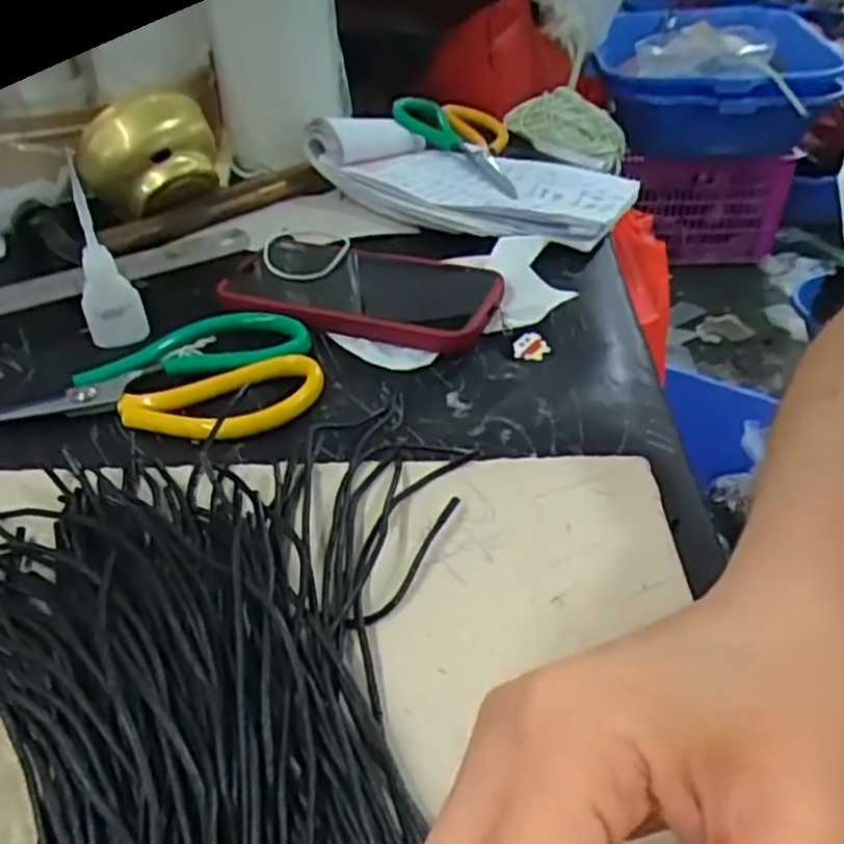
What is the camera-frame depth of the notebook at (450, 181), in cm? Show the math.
Edge pixels: (305, 132), (625, 212)
Actual size across the line of sight ≈ 24.3 cm
Size in pixels = √((625 - 305)² + (212 - 132)²) = 330 px
Focal length ≈ 800 px
Distance = focal length · actual size / size in pixels = 800 · 24.3 / 330 = 58.9 cm
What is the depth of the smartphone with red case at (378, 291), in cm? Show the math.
Edge pixels: (222, 279), (486, 325)
Actual size across the line of sight ≈ 16.4 cm
Size in pixels = √((486 - 222)² + (325 - 279)²) = 268 px
Distance = focal length · actual size / size in pixels = 800 · 16.4 / 268 = 49.0 cm
